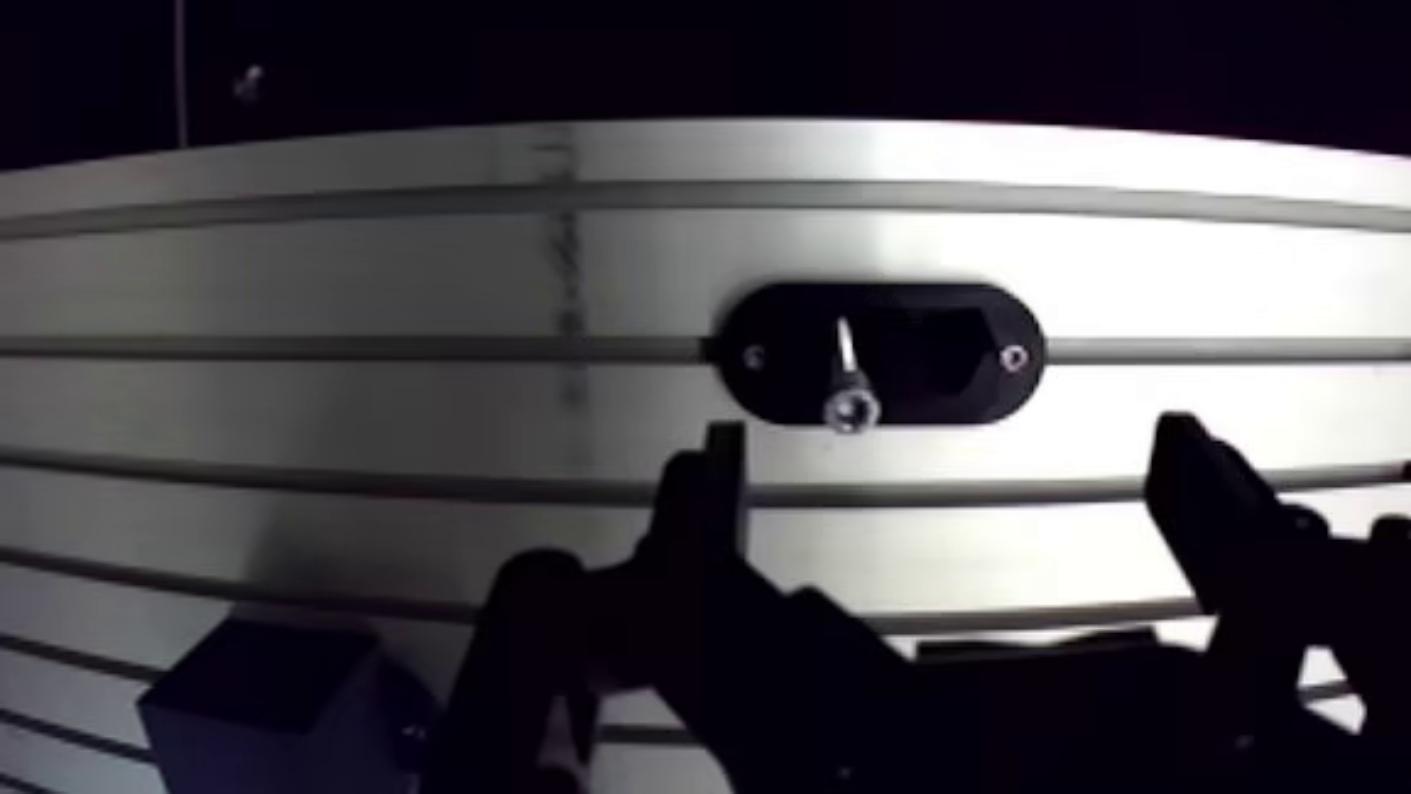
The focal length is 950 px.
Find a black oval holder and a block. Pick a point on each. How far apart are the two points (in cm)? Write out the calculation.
Black oval holder: at (944, 339), depth ~ 28.5 cm
Block: at (258, 692), depth ~ 27.7 cm
Difference across the image ~ 26.5 cm
Depth difference = 28.5 - 27.7 = 0.8 cm
Straight-line distance = sqrt(difference across the image**2 + depth difference**2) = sqrt(26.5**2 + 0.8**2) = 26.5 cm
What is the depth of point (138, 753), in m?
0.343
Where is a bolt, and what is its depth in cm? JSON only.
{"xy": [846, 376], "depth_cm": 25.7}
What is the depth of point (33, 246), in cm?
29.1
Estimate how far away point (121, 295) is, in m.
0.296
